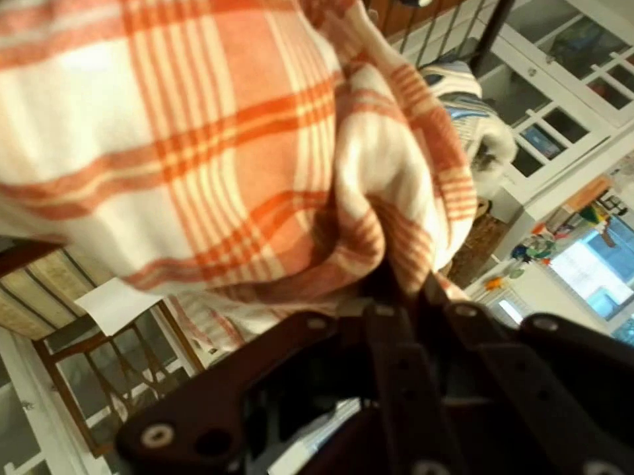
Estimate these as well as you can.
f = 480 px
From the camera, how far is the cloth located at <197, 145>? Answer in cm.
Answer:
About 12.1 centimetres.
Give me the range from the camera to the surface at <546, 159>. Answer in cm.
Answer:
About 218.4 centimetres.
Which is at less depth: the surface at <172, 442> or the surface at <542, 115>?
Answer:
The surface at <172, 442>.
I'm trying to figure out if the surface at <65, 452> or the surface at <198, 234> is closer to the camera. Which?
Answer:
The surface at <198, 234>.
